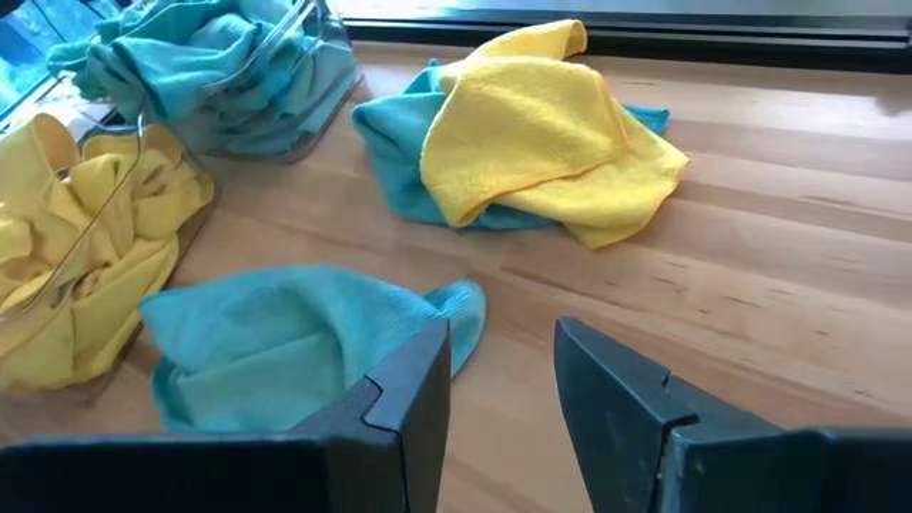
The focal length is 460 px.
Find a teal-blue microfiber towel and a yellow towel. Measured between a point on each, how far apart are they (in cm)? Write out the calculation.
Teal-blue microfiber towel: at (271, 335), depth ≈ 31.8 cm
Yellow towel: at (539, 148), depth ≈ 31.4 cm
Gap in the image plane ≈ 22.4 cm
Depth gap = 31.8 - 31.4 = 0.4 cm
Total distance = √(gap in the image plane² + depth gap²) = √(22.4² + 0.4²) = 22.4 cm
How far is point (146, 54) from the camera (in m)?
0.364
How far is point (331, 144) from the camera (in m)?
0.452
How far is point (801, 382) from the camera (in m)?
0.239
